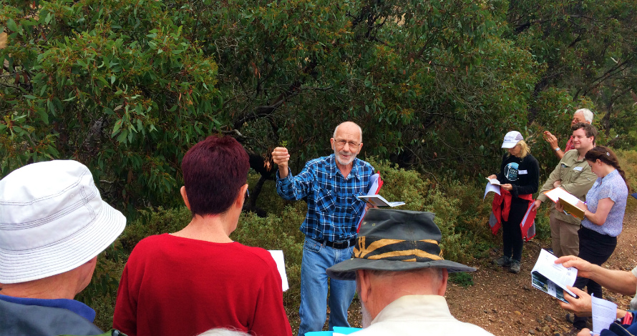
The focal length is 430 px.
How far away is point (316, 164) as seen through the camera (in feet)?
11.3

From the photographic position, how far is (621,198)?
3.97m

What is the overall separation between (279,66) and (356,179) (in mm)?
3335

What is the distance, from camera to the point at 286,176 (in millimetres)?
3166

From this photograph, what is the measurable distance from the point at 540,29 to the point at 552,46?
1.62ft

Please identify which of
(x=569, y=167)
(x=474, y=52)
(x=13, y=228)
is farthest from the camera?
(x=474, y=52)

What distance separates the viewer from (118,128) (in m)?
2.99

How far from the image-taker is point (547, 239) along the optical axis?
7188 millimetres

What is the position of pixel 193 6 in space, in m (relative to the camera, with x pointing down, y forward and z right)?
(-2.05, 5.52, -1.59)

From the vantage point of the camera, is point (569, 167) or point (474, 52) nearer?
point (569, 167)

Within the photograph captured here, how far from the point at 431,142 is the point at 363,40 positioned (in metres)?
2.23

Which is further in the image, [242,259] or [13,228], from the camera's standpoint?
[242,259]

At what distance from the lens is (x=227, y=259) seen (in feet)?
5.50

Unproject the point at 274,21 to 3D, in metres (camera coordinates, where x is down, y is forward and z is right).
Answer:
(-1.78, 5.25, -0.53)

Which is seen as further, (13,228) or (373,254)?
(373,254)

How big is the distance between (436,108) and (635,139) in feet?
45.5

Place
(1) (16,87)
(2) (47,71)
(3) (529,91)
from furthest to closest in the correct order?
(3) (529,91)
(1) (16,87)
(2) (47,71)

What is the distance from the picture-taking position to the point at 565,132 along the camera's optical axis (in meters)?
6.73

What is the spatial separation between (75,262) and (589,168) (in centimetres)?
510

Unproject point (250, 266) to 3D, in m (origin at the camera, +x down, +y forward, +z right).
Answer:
(0.38, 1.69, -0.26)

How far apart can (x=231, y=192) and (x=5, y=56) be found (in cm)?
241

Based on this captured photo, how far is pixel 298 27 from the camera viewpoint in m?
5.24

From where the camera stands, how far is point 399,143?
22.9ft
